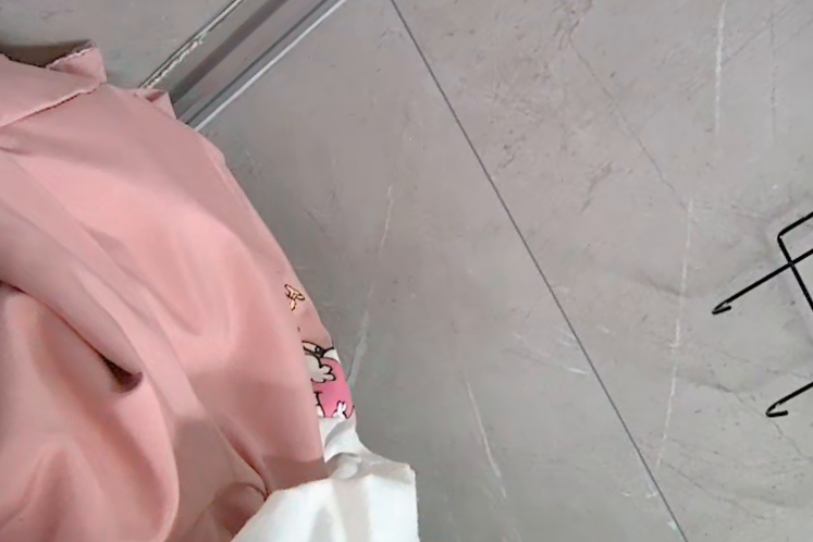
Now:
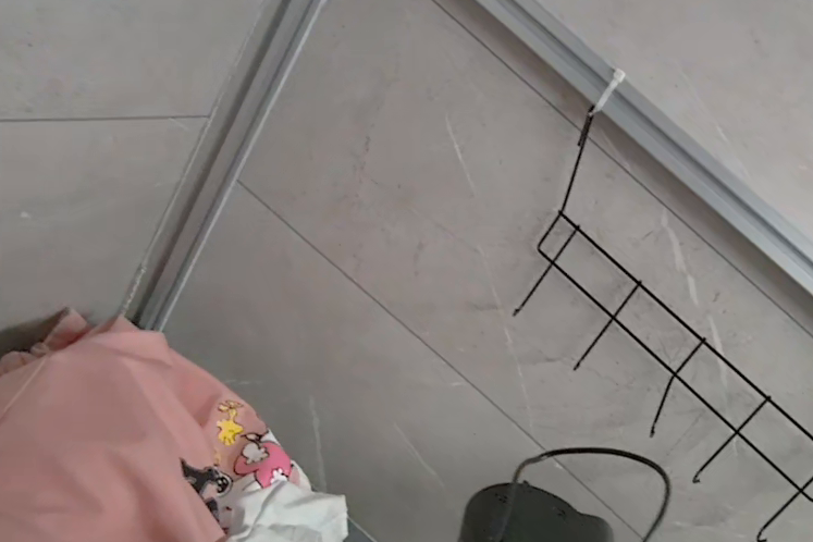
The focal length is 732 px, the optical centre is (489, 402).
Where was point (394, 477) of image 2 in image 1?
[443, 458]
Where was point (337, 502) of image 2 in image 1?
[411, 485]
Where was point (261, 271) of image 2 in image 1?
[363, 116]
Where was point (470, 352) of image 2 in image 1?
[618, 337]
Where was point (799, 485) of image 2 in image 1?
out of view
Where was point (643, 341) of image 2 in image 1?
out of view
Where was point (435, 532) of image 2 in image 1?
out of view
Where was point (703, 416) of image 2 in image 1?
out of view
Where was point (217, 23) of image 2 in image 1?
out of view
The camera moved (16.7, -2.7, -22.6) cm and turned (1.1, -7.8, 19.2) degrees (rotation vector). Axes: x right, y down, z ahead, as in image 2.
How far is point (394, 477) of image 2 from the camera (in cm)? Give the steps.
Same point in image 1: (443, 458)
Lens distortion: small
Corrected for the turn = (443, 458) rotated by (-1.1, 7.8, -19.2) degrees = (564, 468)
Disparity in x = 564 - 394 = 170 px
Pixels from centre = 564 - 489 = 75 px
Depth = (focal length * move right - pixels from centre * move ahead) / disparity = (732 * 16.7 - 75 * (-22.6)) / 170 = (12224.4 - (-1695)) / 170 = 13919.4 / 170 = 81.9 cm
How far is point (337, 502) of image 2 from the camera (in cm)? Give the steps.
Same point in image 1: (411, 485)
Lens distortion: small
Corrected for the turn = (411, 485) rotated by (-1.1, 7.8, -19.2) degrees = (543, 503)
Disparity in x = 543 - 337 = 206 px
Pixels from centre = 543 - 489 = 54 px
Depth = (focal length * move right - pixels from centre * move ahead) / disparity = (732 * 16.7 - 54 * (-22.6)) / 206 = (12224.4 - (-1220.4)) / 206 = 13444.8 / 206 = 65.3 cm
